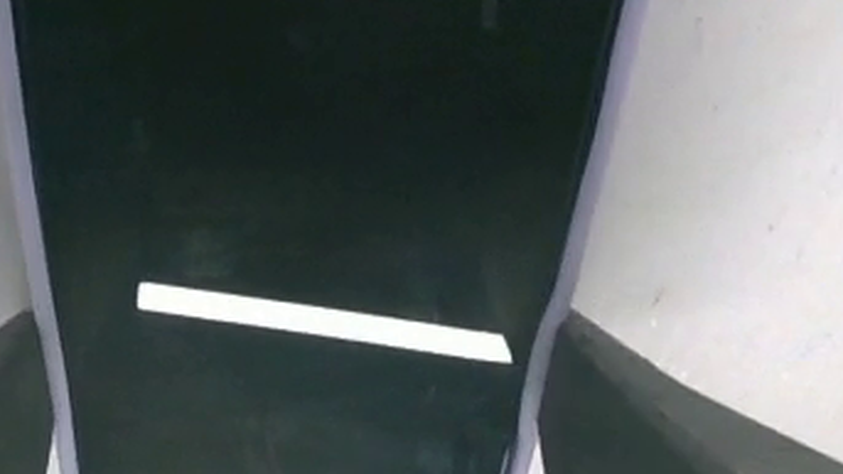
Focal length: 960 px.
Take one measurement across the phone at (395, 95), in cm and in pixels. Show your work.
Actual size ≈ 7.2 cm
Edge pixels: (6, 95), (618, 95)
Apparent size = 618 − 6 = 612 px
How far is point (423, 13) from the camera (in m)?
0.105
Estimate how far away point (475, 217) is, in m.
0.121
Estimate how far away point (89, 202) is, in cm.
12.0
